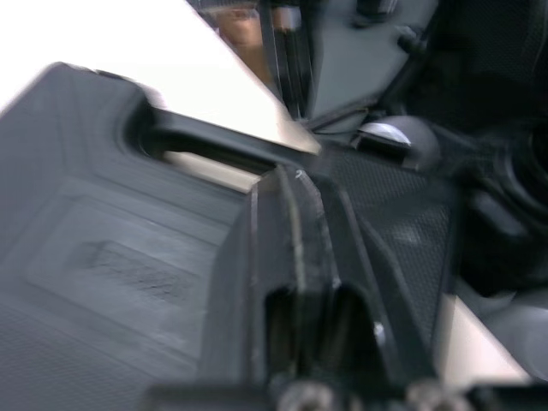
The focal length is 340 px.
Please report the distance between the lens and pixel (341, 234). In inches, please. 2.4 in.
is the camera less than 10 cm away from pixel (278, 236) Yes.
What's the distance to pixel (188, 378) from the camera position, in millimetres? 119 mm.
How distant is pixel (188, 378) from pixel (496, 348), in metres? 0.135 m.
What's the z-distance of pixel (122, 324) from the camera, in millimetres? 125 mm.
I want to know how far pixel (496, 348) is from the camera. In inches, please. 5.9 in.
